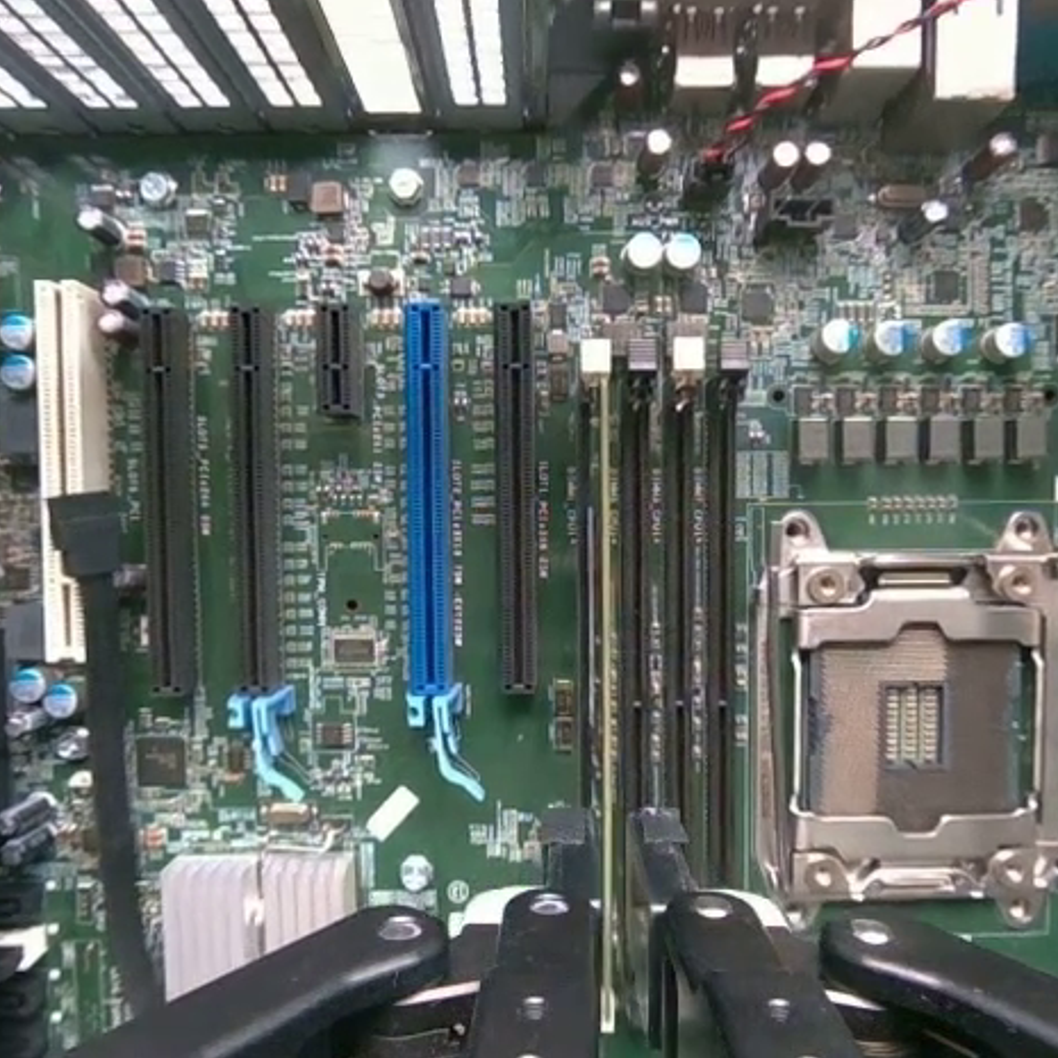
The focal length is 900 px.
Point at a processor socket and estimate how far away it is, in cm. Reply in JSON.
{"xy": [908, 683], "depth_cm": 21.5}
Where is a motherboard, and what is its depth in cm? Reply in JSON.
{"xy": [560, 467], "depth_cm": 21.5}
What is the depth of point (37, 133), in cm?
20.9
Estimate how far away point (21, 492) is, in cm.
21.3
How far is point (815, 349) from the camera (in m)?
0.213
